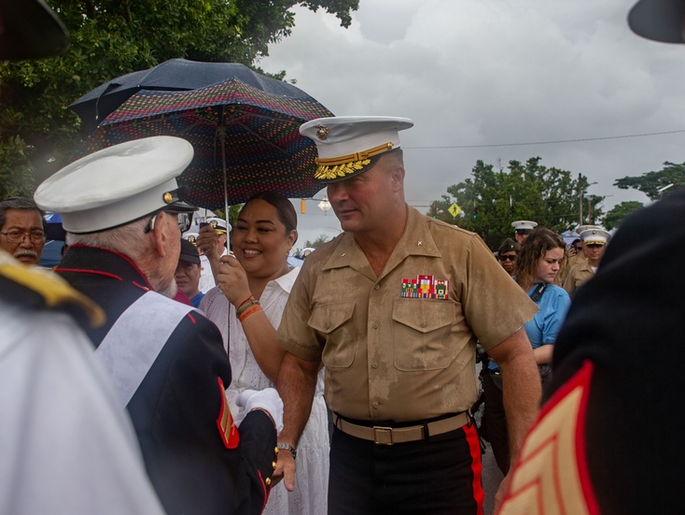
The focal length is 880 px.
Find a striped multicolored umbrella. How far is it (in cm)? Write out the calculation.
Position in the image: (225, 138)
Edge pixels: (105, 118), (314, 155)
Apparent size = sqrt((314 - 105)^2 + (155 - 118)^2) = 212 px
Real size ≈ 58.8 cm
Distance = focal length * real size / apparent size = 880 * 58.8 / 212 = 244.1 cm
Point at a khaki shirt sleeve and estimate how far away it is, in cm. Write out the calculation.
Position in the image: (493, 298)
Edge pixels: (473, 236), (505, 338)
Apparent size = sqrt((505 - 473)^2 + (338 - 236)^2) = 107 px
Real size ≈ 22.7 cm
Distance = focal length * real size / apparent size = 880 * 22.7 / 107 = 186.7 cm
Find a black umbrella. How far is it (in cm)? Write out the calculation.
Position in the image: (173, 81)
Edge pixels: (68, 106), (305, 92)
Apparent size = sqrt((305 - 68)^2 + (106 - 92)^2) = 237 px
Real size ≈ 79.4 cm
Distance = focal length * real size / apparent size = 880 * 79.4 / 237 = 294.8 cm
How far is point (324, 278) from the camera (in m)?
2.034
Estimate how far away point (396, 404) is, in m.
1.855
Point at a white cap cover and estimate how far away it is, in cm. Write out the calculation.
Position in the image: (117, 183)
Edge pixels: (44, 209), (193, 153)
Apparent size = sqrt((193 - 44)^2 + (209 - 153)^2) = 159 px
Real size ≈ 28.4 cm
Distance = focal length * real size / apparent size = 880 * 28.4 / 159 = 157.2 cm
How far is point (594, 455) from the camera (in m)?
0.966
